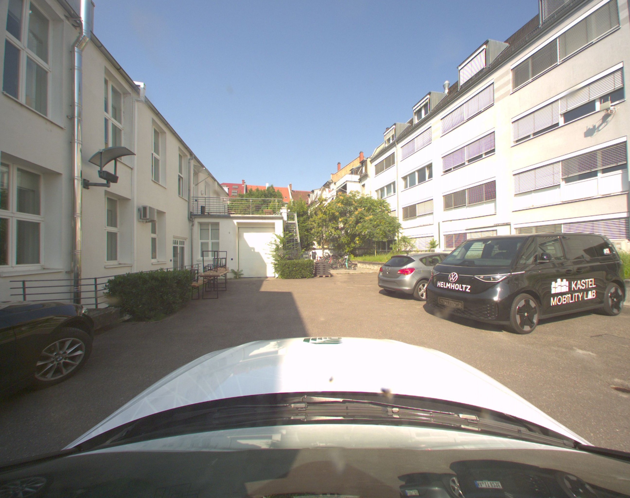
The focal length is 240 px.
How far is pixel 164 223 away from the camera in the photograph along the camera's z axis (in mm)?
11520

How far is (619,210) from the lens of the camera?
32.0 ft

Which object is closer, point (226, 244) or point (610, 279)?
point (610, 279)

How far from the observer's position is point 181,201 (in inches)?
529

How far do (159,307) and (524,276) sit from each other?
7580 millimetres

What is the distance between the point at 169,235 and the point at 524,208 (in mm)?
19127

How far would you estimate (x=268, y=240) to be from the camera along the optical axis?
16.2 metres

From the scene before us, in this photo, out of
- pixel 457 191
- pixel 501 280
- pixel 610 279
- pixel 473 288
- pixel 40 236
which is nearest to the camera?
pixel 501 280

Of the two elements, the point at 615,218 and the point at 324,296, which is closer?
the point at 324,296

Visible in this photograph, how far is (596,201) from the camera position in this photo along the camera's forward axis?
34.2 feet

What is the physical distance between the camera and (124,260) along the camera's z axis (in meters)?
8.70

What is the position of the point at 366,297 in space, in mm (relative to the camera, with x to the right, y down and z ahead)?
(1553, 1619, 7765)

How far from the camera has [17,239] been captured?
530cm

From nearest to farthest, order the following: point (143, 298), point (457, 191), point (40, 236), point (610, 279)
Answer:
1. point (143, 298)
2. point (610, 279)
3. point (40, 236)
4. point (457, 191)

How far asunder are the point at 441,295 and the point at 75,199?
9335 mm

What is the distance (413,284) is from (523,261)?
115 inches

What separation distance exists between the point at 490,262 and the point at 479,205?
1361 cm

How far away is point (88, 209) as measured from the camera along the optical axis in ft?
22.4

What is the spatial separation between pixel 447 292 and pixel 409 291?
218cm

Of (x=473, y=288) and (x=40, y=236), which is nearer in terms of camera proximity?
(x=473, y=288)

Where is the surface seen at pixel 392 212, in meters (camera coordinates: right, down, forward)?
(7.87, -3.72, 25.46)

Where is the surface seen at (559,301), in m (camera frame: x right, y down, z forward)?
(4.79, 1.06, 4.71)

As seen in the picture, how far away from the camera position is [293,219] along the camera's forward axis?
2730cm
